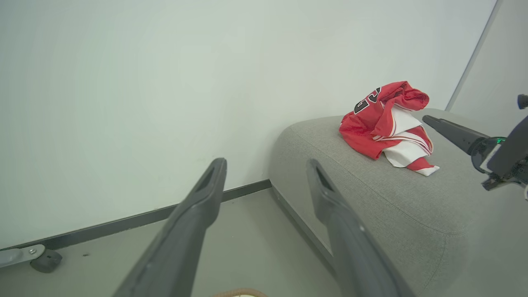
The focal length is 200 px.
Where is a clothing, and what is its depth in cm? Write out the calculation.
Pixel: (380, 128)
Endpoints: (386, 156), (410, 86)
Size in pixels = √((410 − 386)² + (156 − 86)²) = 74 px
Real size ≈ 19.2 cm
Depth = focal length × real size ÷ size in pixels = 200 × 19.2 ÷ 74 = 51.9 cm
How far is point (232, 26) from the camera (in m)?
0.51
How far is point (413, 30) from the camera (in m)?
0.84
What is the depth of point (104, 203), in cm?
57.1
